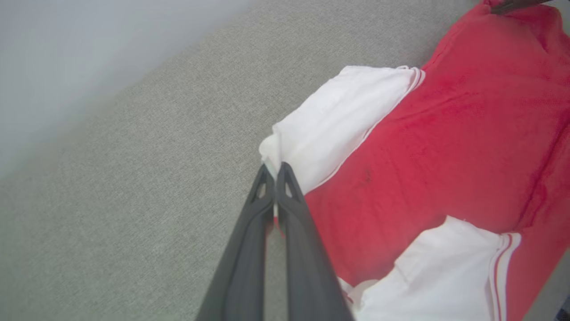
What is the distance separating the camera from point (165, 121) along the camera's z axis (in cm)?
25.3

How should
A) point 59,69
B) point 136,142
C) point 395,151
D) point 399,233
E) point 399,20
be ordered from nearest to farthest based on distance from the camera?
point 399,233, point 395,151, point 136,142, point 399,20, point 59,69

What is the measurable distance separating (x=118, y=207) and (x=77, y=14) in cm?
32.6

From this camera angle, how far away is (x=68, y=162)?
251 mm

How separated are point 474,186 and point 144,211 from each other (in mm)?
316

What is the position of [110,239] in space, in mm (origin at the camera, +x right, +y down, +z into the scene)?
(-171, 86, 207)

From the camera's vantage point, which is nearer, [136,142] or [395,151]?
[395,151]

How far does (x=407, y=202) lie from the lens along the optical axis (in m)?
0.195

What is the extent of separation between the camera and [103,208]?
0.723ft

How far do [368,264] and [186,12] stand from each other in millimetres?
514

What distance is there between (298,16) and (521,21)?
290 millimetres

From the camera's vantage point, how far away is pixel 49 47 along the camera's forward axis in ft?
1.059

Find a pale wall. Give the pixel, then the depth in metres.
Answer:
[88, 53], 0.367 metres

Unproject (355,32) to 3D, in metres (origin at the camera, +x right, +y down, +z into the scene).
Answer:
(0.091, -0.154, 0.278)

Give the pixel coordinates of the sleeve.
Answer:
[338,120]

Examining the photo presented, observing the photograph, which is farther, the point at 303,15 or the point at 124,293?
the point at 303,15

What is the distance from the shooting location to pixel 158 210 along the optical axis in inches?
8.40

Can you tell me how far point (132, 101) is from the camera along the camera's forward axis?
0.909ft

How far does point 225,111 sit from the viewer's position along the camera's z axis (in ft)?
0.818
